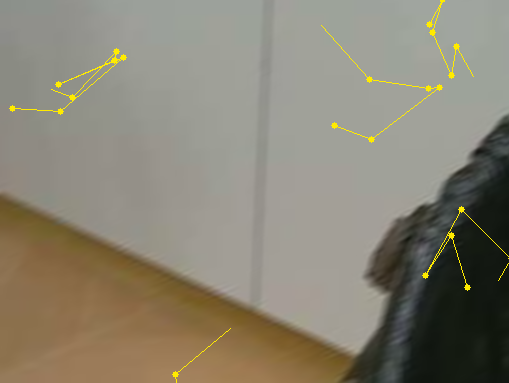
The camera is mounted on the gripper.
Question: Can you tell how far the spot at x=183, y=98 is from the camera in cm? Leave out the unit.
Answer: 96.1

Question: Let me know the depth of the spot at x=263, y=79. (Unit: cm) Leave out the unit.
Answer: 86.7

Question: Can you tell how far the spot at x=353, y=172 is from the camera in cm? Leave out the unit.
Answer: 81.3

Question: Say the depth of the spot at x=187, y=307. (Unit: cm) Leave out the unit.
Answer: 110.9

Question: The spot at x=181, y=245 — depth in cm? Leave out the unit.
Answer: 103.8

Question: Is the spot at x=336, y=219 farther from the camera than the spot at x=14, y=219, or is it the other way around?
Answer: spot at x=14, y=219

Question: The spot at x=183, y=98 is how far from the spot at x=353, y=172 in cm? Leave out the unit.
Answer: 26.7

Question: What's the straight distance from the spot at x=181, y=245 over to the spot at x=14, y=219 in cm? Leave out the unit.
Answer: 47.4

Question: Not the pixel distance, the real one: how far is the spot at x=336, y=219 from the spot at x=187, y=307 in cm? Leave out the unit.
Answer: 35.7

